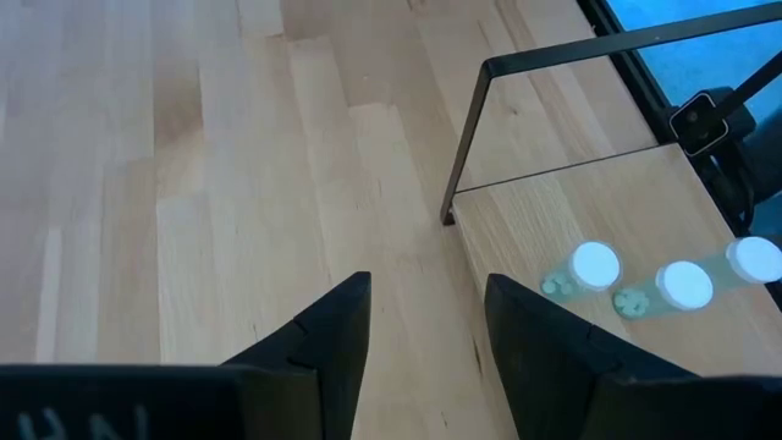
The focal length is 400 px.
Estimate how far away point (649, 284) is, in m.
0.239
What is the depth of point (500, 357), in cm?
9.4
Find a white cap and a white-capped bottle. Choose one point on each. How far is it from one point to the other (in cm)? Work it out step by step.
White cap: pixel (682, 280), depth ≈ 22.0 cm
White-capped bottle: pixel (748, 264), depth ≈ 22.4 cm
Offset in the image plane ≈ 4.2 cm
Depth offset = 22.4 - 22.0 = 0.4 cm
Straight-line distance = sqrt(offset in the image plane^2 + depth offset^2) = sqrt(4.2^2 + 0.4^2) = 4.2 cm
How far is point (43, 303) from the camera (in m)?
0.319
